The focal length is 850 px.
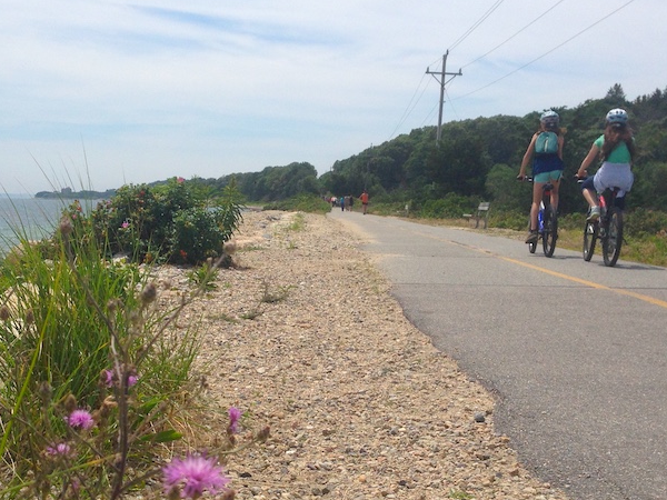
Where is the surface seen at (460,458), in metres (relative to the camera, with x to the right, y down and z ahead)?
(0.54, 0.88, 3.61)

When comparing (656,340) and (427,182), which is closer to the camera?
(656,340)

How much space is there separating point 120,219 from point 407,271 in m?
3.74

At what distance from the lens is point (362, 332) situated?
643 centimetres

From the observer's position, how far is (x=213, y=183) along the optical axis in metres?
12.3

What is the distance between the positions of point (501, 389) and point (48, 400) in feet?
10.4

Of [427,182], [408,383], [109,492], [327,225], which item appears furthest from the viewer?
[427,182]

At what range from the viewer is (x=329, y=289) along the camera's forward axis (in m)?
8.96

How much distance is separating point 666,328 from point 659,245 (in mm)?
8150

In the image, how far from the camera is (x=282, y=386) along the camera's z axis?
15.6ft

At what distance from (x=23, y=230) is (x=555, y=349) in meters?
3.34

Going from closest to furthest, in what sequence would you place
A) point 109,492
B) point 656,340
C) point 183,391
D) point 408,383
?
point 109,492
point 183,391
point 408,383
point 656,340

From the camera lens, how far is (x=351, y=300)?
8.09 m

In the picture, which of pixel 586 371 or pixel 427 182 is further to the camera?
pixel 427 182

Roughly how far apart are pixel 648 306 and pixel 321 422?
4336mm

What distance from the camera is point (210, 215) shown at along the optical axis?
1109 cm

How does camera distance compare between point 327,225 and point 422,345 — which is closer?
point 422,345

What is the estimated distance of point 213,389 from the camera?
14.7 ft

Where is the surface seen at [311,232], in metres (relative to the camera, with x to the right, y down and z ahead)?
(-0.59, -0.48, 23.47)

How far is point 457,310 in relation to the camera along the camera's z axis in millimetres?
7246

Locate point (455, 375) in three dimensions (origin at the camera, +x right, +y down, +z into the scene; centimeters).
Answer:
(72, 74, 501)

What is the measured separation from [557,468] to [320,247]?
1275cm

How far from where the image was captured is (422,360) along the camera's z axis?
5.42m
